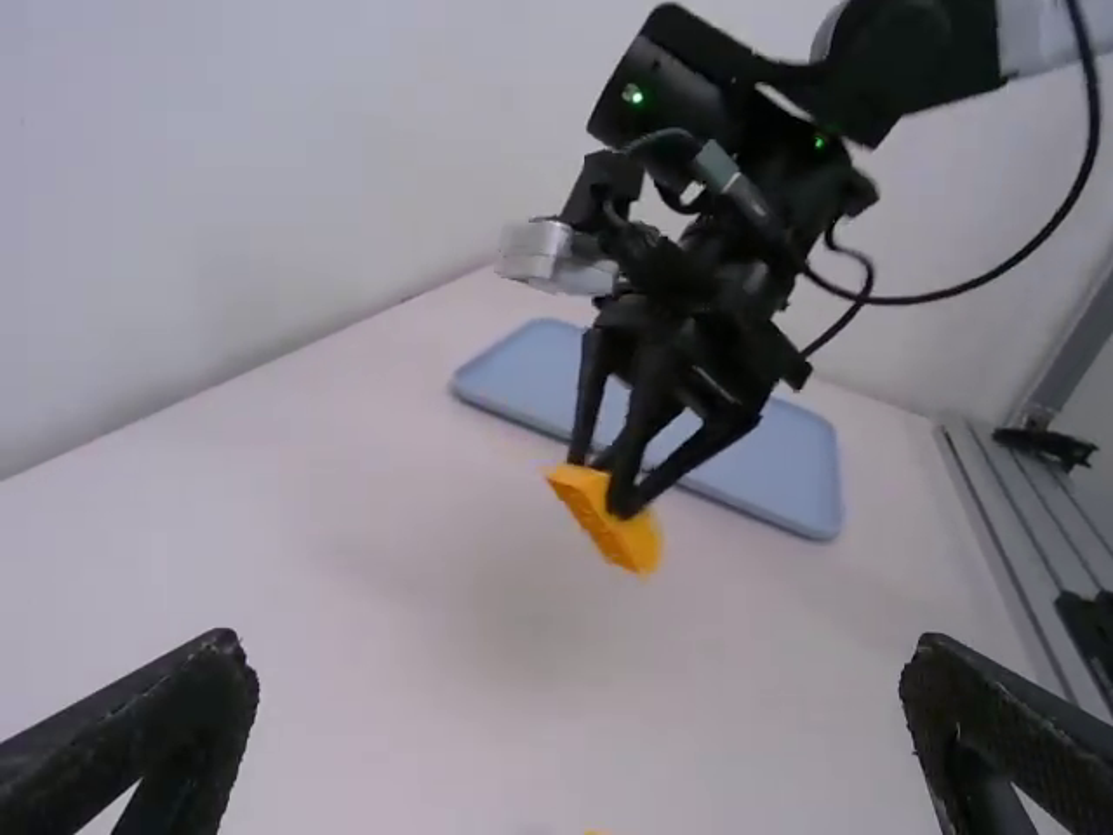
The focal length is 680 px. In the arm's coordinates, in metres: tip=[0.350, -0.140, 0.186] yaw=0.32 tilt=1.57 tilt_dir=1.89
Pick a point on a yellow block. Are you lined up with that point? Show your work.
Yellow block: at (628, 543)
Where the gripper would land, going straight down: below the image
Gap right in the image ≈ 0.049 m
Gap up in the image ≈ 0.185 m
Image right, in the arm's axes = (cos(yaw), sin(yaw)) = (cos(0.32), sin(0.32)) = (0.949, 0.315)
Image up, in the arm's axes = (-sin(yaw), cos(yaw)) = (-0.315, 0.949)
Move = gap right × image right + gap up × image up = 0.049 × (0.949, 0.315) + 0.185 × (-0.315, 0.949) = (-0.012, 0.191) m
Goal = tip + move = (0.350, -0.140) + (-0.012, 0.191) = (0.338, 0.051) m
Length of the move = √((-0.012)² + 0.191²) = 0.191 m
Lined up (within 0.02 m)? 0.191 ≥ 0.02, so no
